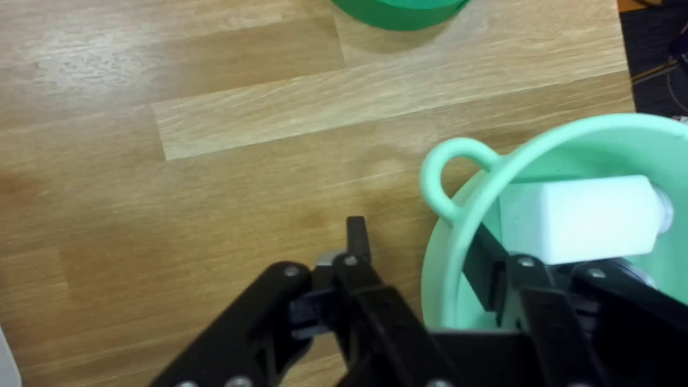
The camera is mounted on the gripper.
how about the point at (65, 72), is it farther than 9 cm from the camera
(yes/no) yes
Depth to the loop handle @ (431, 180), please. No need to be exact. 16 cm
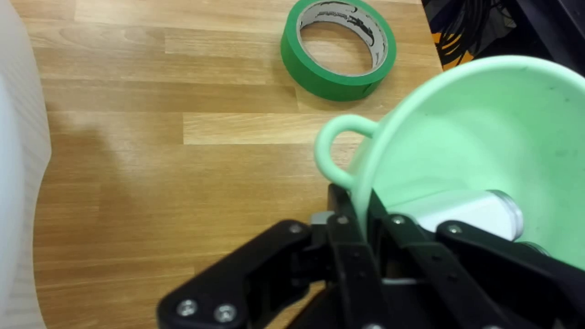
how about the handle @ (323, 148), is it farther than 11 cm from the camera
(yes/no) yes
Depth to the light-green bowl @ (480, 146), please. No need to be exact. 20 cm
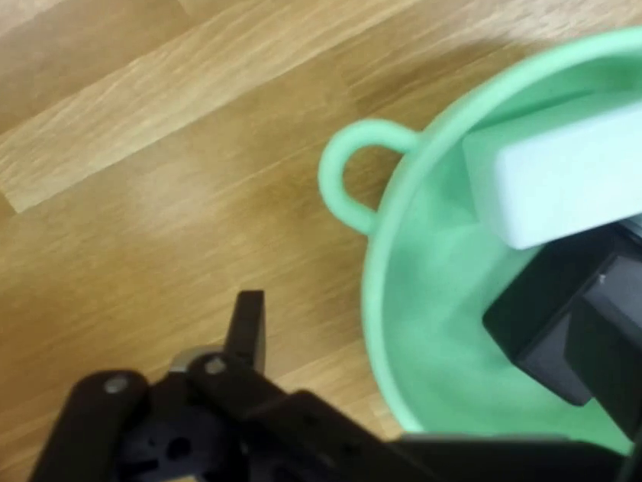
how about the light-green bowl @ (438, 348), is it farther than 48 cm from the camera
(yes/no) no
Depth to the point at (187, 92), please. No need to be exact. 20 cm
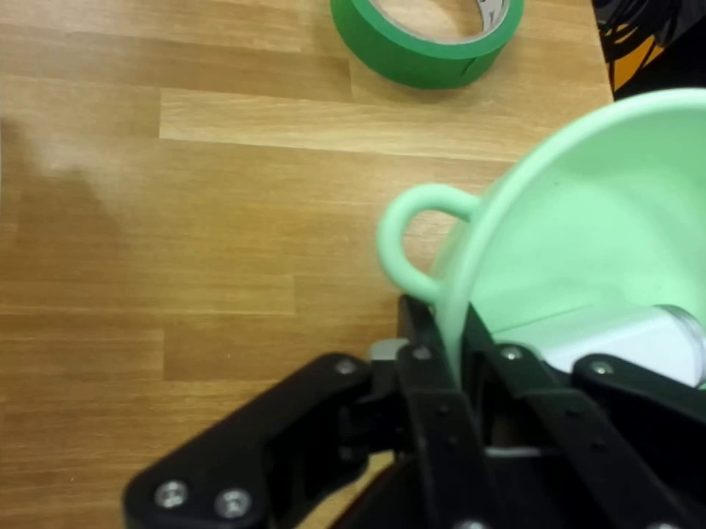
how about the bowl @ (636, 207), is it farther than 47 cm from the camera
(yes/no) no
Depth to the point at (498, 443), please. No need to be exact. 12 cm
